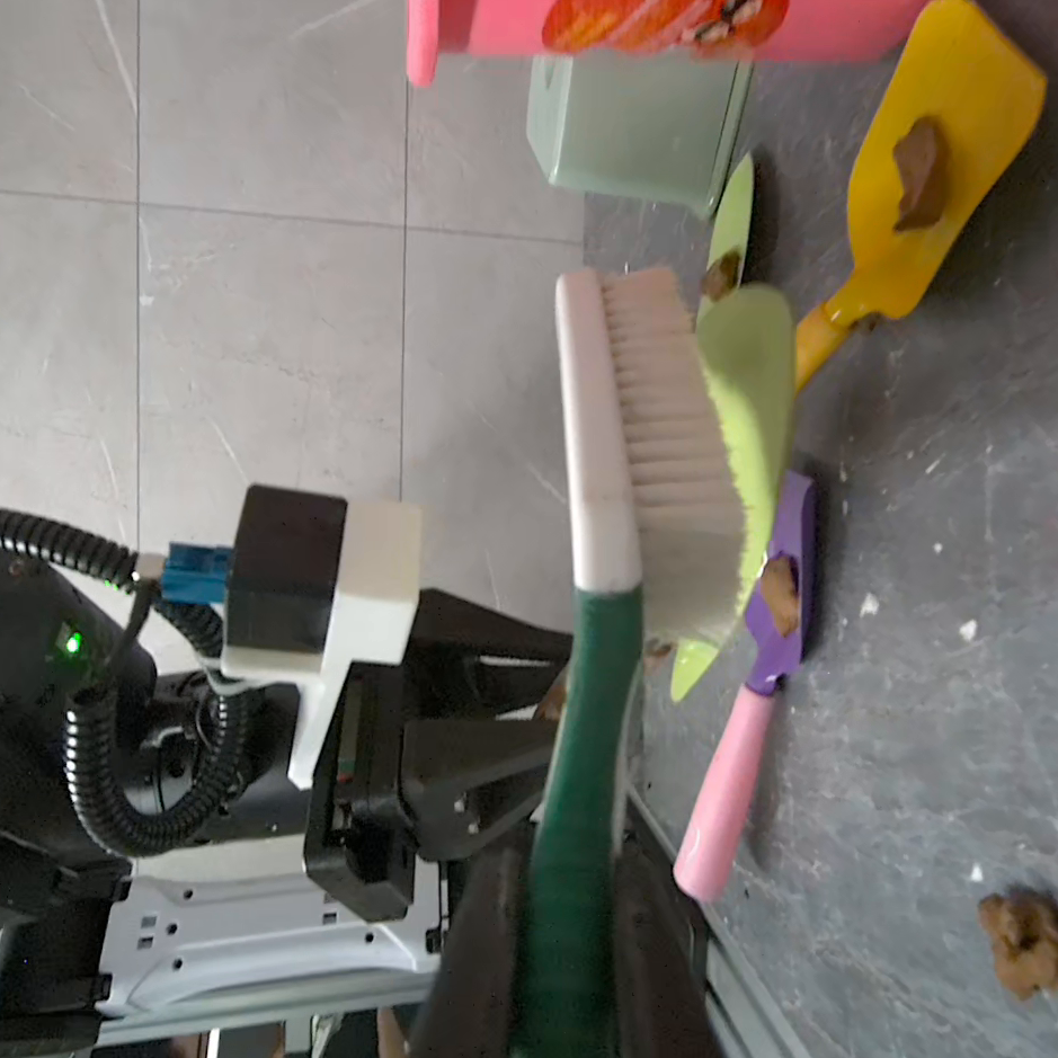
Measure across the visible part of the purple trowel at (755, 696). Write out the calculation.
Real size ≈ 19.6 cm
Endpoints: (699, 901), (814, 487)
Size in pixels = √((814 - 699)² + (901 - 487)²) = 430 px
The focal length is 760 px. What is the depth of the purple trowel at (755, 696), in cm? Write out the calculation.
Distance = focal length × real size / size in pixels = 760 × 19.6 / 430 = 34.6 cm
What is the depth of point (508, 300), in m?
0.805
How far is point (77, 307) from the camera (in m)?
0.727
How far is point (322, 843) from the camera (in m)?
0.224
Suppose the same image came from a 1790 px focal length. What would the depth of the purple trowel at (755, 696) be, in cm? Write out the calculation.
Distance = focal length × real size / size in pixels = 1790 × 19.6 / 430 = 81.6 cm
